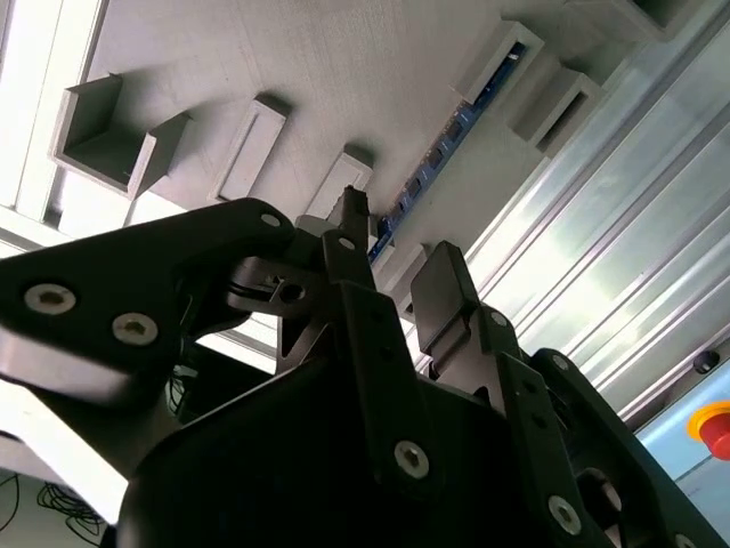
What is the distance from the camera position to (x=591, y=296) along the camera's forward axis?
279 millimetres

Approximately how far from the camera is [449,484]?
0.234 feet

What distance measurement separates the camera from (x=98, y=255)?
0.256 feet

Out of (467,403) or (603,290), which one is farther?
(603,290)

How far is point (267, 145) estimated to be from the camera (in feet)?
0.707

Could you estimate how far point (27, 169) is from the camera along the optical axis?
23.8cm

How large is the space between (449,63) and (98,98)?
157mm

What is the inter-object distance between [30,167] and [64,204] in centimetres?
2.4

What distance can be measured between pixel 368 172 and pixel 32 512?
1.978 metres

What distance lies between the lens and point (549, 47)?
20.3 centimetres

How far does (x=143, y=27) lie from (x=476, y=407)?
21.1 cm

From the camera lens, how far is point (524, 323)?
0.290 m

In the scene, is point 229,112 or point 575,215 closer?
point 229,112

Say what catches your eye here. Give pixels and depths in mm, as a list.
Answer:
- grey holder plate (252, 151): 217 mm

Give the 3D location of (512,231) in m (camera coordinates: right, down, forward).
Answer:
(0.085, -0.022, 0.257)

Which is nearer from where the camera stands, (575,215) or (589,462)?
(589,462)

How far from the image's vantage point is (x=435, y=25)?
0.651 ft

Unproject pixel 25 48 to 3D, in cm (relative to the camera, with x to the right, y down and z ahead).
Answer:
(-15.7, -10.3, 20.8)
